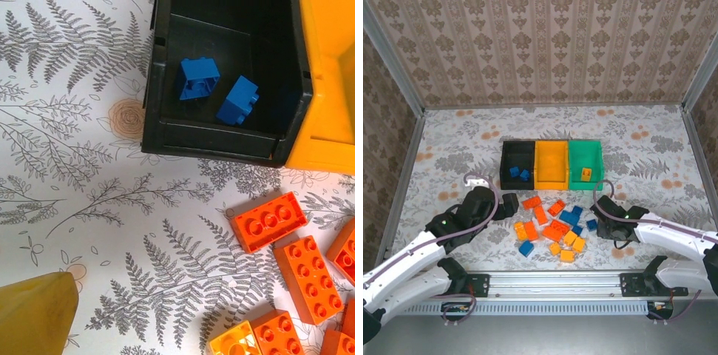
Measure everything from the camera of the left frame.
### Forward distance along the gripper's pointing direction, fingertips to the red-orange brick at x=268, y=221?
I'd say 0.139 m.

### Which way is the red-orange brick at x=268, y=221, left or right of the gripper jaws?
Right, judging by the image.

